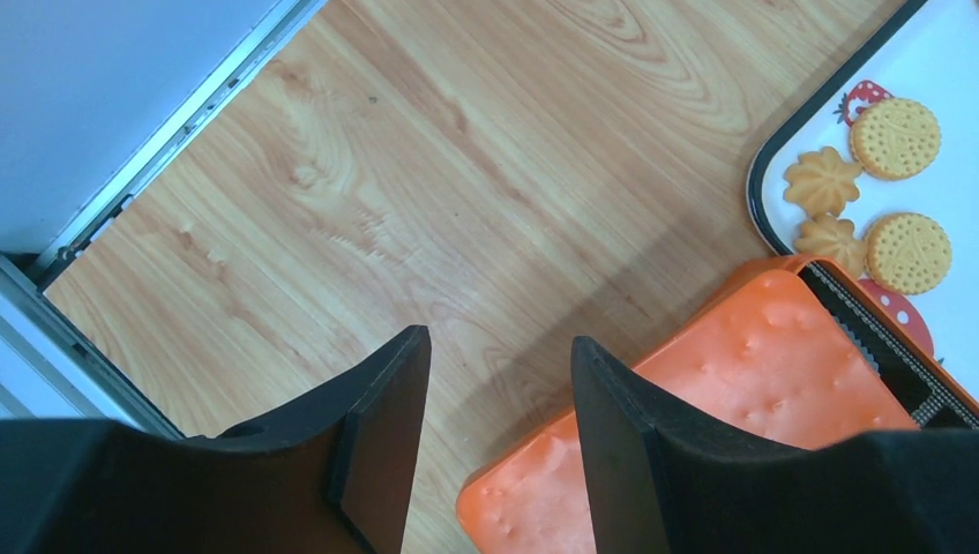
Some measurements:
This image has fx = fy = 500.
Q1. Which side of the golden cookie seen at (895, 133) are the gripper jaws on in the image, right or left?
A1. left

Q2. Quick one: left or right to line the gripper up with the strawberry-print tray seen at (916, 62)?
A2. right

